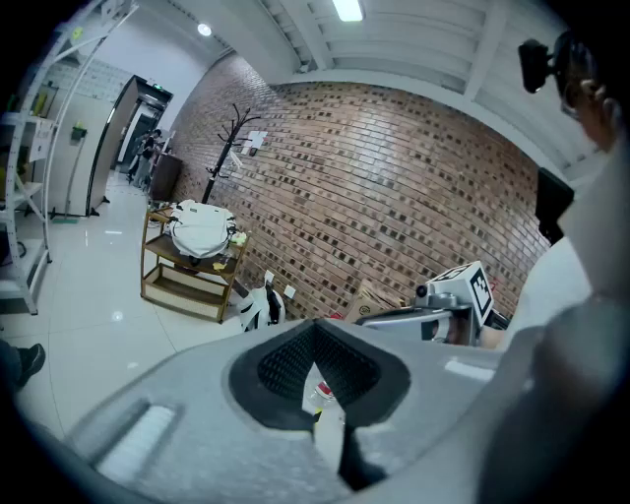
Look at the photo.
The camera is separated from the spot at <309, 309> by 116.6 centimeters.
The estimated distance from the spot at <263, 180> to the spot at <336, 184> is 73.3 centimeters.
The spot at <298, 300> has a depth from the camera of 120.1 centimeters.
